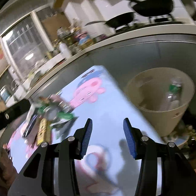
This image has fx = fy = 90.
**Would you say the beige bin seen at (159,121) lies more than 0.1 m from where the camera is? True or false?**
true

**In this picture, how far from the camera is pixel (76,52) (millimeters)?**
1085 mm

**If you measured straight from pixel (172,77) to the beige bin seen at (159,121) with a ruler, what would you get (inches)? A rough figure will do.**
7 in

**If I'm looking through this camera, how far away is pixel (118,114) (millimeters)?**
190 mm

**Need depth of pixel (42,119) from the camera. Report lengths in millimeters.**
311 mm

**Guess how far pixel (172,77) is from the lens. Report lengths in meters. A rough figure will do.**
0.24 m

